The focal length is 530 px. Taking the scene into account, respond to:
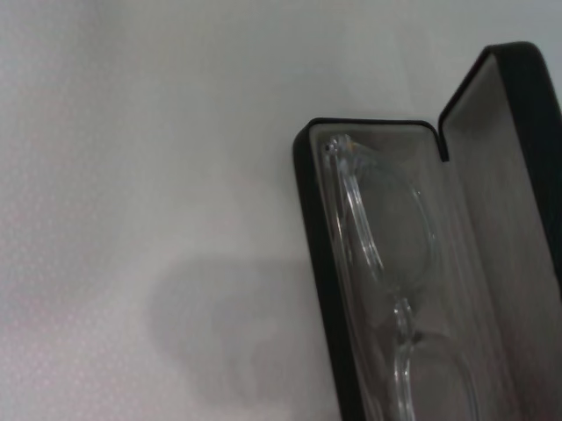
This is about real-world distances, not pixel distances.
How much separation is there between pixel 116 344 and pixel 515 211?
13.8 centimetres

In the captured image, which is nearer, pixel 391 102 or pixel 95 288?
pixel 95 288

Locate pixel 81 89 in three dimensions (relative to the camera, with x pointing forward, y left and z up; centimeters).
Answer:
(19.1, 7.3, 4.4)

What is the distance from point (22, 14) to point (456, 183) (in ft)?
0.58

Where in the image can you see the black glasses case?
(320, 290)

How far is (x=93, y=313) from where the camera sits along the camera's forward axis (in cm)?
17.2

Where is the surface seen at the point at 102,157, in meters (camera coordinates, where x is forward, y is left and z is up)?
(0.187, 0.064, 0.019)

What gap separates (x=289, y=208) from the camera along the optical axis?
0.690 ft

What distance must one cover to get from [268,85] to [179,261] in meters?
0.09

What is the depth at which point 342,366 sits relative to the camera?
18.9 cm

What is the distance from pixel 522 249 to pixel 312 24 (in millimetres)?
134

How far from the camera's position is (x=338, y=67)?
241 millimetres

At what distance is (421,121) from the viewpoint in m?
0.23

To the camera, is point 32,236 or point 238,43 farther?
point 238,43

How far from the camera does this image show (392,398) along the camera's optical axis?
7.46 inches

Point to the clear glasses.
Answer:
(386,264)

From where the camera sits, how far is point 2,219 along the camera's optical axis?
0.553 feet

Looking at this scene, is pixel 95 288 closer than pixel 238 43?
Yes

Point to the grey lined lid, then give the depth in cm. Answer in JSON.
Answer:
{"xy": [492, 175], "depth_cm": 19.1}

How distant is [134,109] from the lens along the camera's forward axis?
19.7 centimetres
